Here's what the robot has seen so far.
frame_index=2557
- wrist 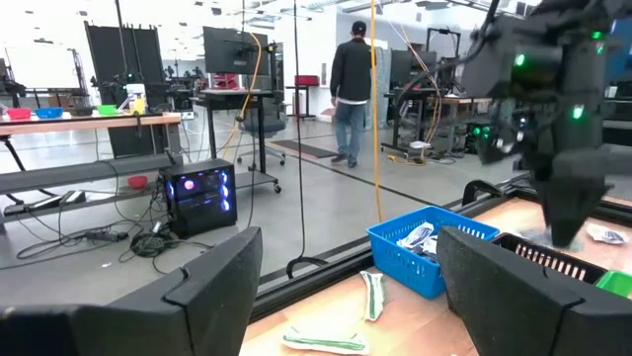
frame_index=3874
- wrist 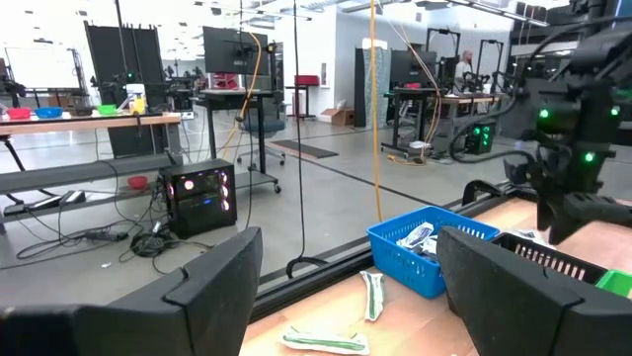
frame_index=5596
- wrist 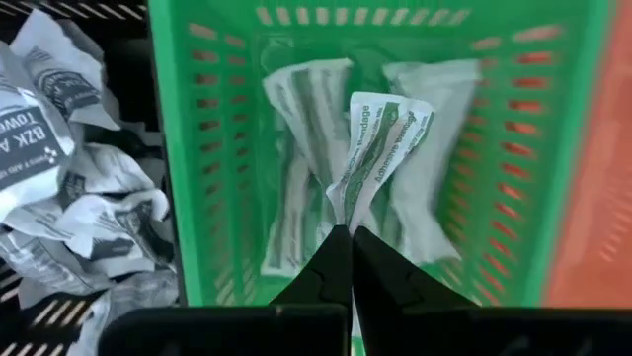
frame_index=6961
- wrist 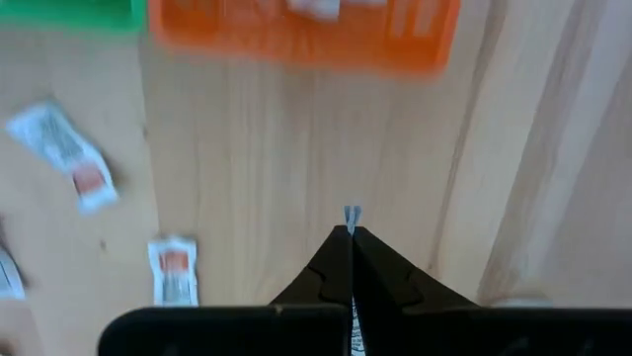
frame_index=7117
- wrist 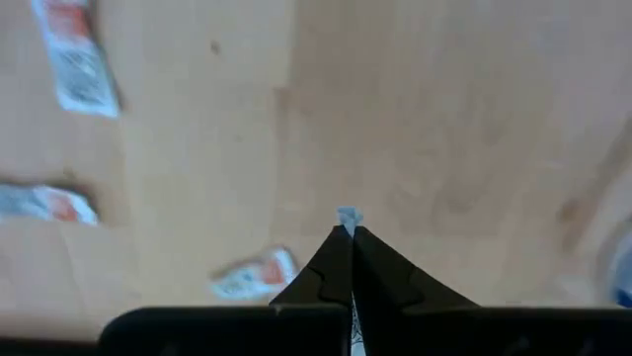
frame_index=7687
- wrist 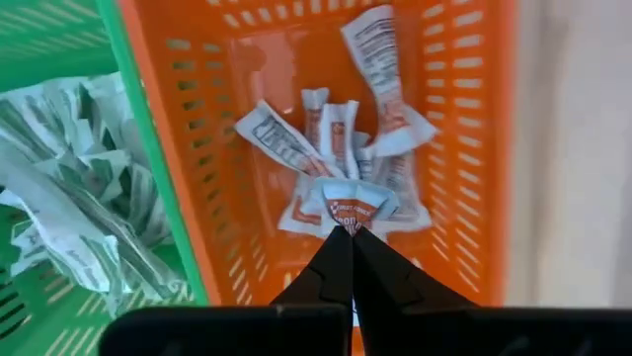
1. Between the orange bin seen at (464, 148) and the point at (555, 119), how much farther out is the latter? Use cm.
3
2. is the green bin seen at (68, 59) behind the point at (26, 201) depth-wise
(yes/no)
Yes
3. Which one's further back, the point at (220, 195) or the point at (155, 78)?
point at (220, 195)
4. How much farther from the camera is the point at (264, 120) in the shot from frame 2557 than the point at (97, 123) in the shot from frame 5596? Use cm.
247
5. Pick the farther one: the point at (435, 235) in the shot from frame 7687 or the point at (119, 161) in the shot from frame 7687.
point at (435, 235) in the shot from frame 7687
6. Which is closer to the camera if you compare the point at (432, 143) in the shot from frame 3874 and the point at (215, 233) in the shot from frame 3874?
point at (215, 233) in the shot from frame 3874
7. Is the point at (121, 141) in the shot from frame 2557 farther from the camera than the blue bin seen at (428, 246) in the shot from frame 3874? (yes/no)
Yes
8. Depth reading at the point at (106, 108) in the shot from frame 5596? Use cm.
11
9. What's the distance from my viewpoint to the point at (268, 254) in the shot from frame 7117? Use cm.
22
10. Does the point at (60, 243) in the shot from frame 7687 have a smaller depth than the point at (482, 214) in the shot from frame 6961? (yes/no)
Yes
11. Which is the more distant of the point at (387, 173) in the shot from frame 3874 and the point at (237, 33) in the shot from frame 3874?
point at (387, 173) in the shot from frame 3874
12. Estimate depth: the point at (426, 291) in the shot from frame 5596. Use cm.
6
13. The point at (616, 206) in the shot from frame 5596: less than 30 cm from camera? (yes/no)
Yes
